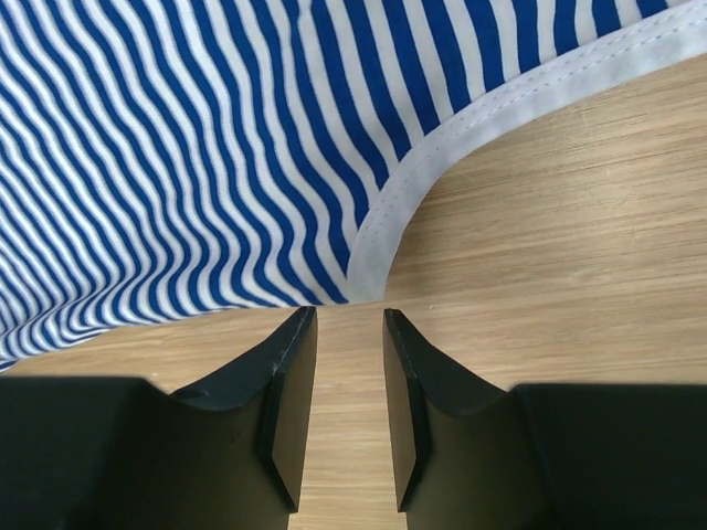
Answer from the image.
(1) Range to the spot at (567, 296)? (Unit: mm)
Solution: 149 millimeters, roughly.
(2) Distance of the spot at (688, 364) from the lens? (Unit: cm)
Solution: Looks like 15.0 centimeters.
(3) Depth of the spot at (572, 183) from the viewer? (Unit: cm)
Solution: Approximately 13.2 centimeters.
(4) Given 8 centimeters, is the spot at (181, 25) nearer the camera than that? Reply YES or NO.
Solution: NO
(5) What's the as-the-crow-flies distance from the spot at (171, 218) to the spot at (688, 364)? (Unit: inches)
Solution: It comes to 7.7 inches.
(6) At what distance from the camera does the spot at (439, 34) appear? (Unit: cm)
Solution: The camera is 11.4 centimeters from the spot at (439, 34).
